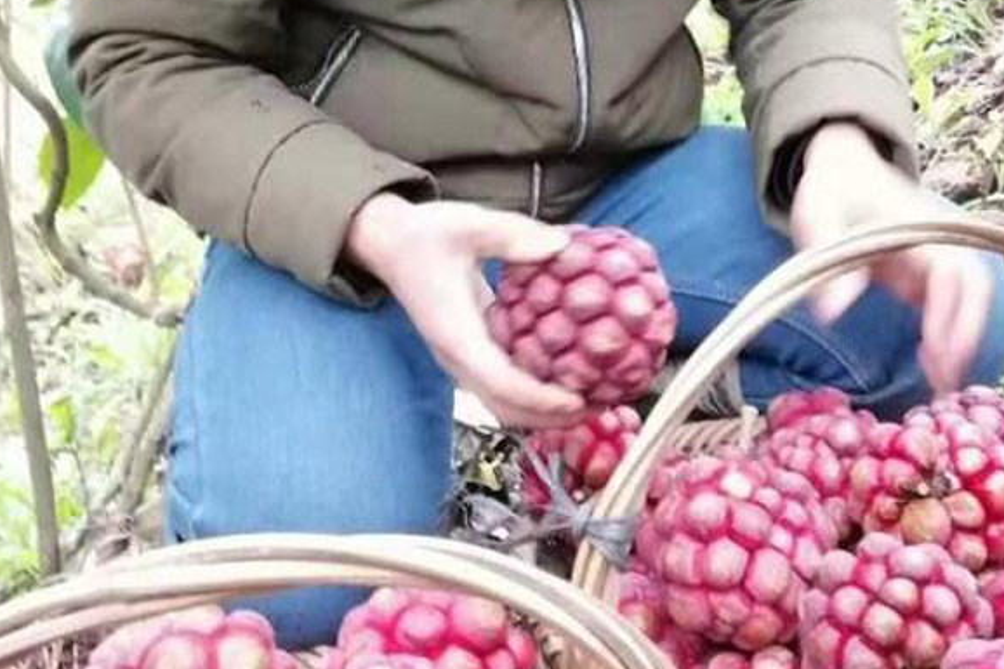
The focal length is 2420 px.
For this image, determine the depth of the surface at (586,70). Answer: 60.5 inches
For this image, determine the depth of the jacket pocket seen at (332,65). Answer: 60.8 inches
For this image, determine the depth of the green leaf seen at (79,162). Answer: 66.9 inches
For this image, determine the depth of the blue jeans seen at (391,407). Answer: 60.2 inches
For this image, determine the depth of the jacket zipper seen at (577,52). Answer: 60.3 inches
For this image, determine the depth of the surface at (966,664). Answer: 49.1 inches
